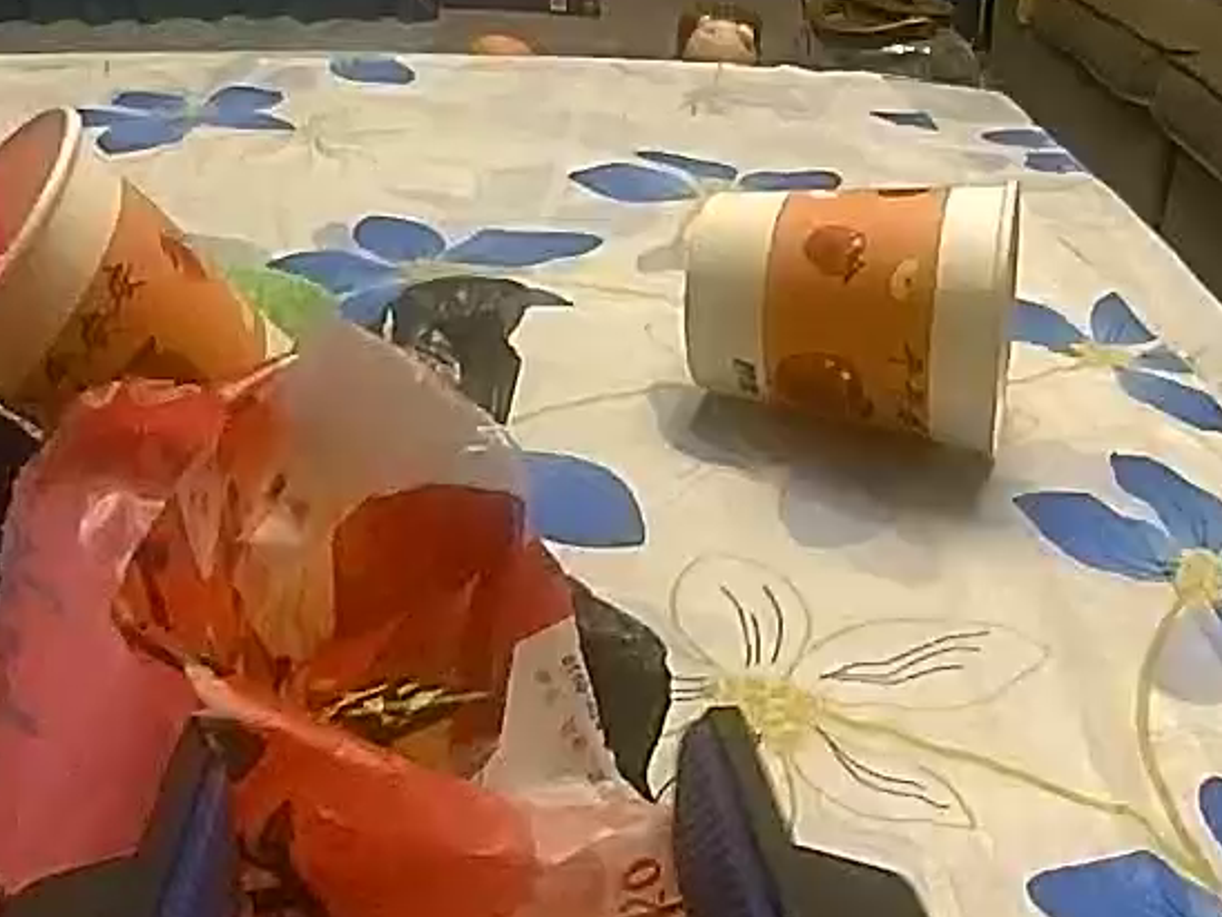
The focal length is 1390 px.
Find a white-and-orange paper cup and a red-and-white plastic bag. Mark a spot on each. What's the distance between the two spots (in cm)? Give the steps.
White-and-orange paper cup: pixel (850, 309), depth ~ 32.3 cm
Red-and-white plastic bag: pixel (404, 866), depth ~ 11.5 cm
Gap in the image plane ~ 11.9 cm
Depth gap = 32.3 - 11.5 = 20.8 cm
Distance = sqrt(gap in the image plane**2 + depth gap**2) = sqrt(11.9**2 + 20.8**2) = 24.0 cm
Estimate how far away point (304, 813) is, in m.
0.114
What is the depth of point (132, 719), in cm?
13.1
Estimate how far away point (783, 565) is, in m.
0.302
